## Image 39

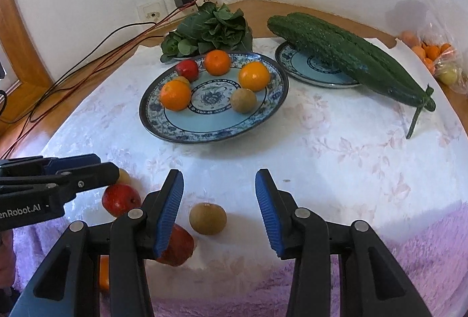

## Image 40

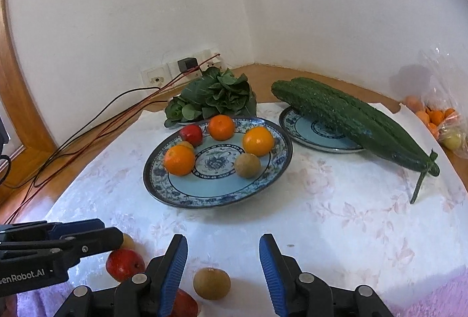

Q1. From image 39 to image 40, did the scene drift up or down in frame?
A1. down

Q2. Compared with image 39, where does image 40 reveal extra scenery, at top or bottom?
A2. top

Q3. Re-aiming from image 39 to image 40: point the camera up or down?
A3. up

